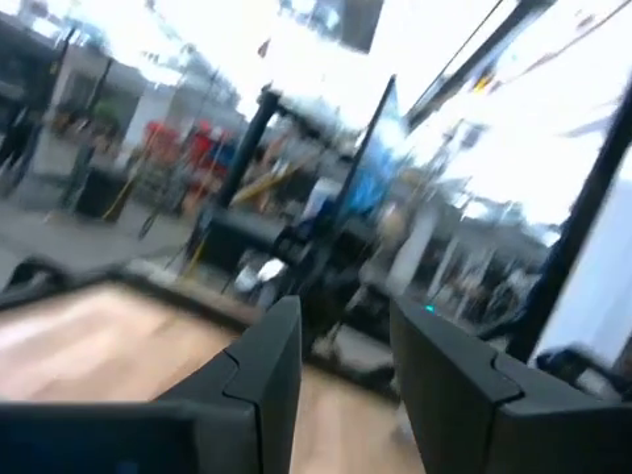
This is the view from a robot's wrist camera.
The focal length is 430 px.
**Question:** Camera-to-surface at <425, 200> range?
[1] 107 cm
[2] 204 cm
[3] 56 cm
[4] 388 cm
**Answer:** 4

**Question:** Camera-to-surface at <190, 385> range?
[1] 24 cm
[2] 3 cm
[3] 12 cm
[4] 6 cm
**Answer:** 4

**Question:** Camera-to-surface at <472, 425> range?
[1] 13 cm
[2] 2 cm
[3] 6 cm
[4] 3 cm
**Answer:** 3

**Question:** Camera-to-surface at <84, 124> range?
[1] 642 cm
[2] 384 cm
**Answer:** 2

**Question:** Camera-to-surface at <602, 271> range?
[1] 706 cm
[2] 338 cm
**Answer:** 2

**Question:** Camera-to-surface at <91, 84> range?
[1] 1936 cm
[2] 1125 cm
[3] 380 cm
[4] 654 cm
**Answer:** 3

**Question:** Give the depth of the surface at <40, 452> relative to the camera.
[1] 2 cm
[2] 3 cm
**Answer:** 2

